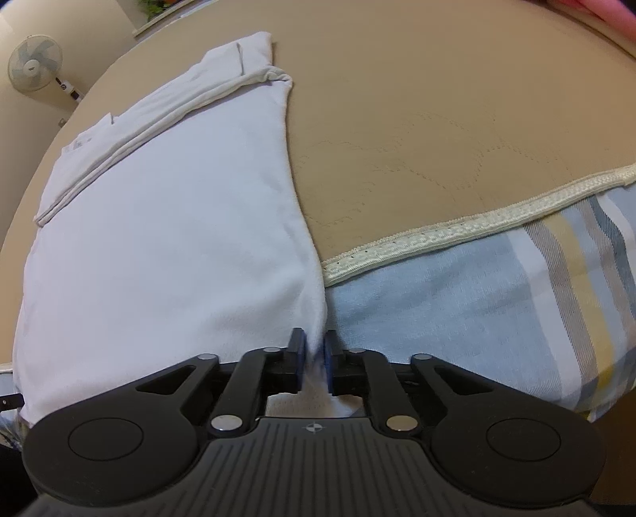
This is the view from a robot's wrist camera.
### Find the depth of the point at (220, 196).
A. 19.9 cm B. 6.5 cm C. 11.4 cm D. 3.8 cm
A

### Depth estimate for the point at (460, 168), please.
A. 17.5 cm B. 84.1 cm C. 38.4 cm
A

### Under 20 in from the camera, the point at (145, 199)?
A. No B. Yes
B

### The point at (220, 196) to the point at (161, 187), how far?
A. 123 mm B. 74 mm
B

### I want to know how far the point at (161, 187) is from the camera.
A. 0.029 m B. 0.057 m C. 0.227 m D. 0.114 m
C

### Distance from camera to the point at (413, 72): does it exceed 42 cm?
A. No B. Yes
A

